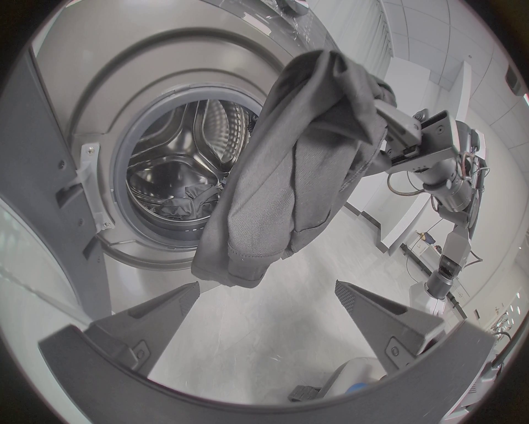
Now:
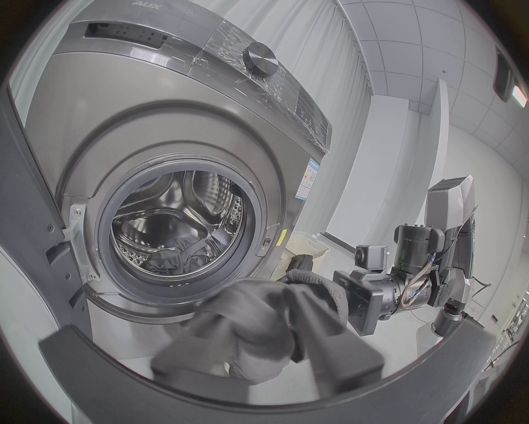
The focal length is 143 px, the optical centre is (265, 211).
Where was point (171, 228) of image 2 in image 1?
[179, 178]
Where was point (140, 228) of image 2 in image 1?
[149, 179]
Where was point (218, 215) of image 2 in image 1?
[228, 163]
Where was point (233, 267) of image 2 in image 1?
hidden
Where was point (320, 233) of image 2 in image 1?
hidden
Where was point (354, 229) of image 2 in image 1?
[358, 190]
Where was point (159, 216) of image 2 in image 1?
[168, 165]
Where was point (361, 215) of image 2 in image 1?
[367, 177]
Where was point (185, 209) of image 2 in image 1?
[195, 156]
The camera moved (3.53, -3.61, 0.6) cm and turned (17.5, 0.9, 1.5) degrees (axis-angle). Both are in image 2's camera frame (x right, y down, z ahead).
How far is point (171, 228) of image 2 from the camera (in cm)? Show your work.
Same point in image 1: (179, 178)
Lens distortion: too large to triangulate
Estimated depth ≈ 48.6 cm
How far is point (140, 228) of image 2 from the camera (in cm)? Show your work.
Same point in image 1: (149, 179)
Lens distortion: too large to triangulate
Estimated depth ≈ 41.2 cm
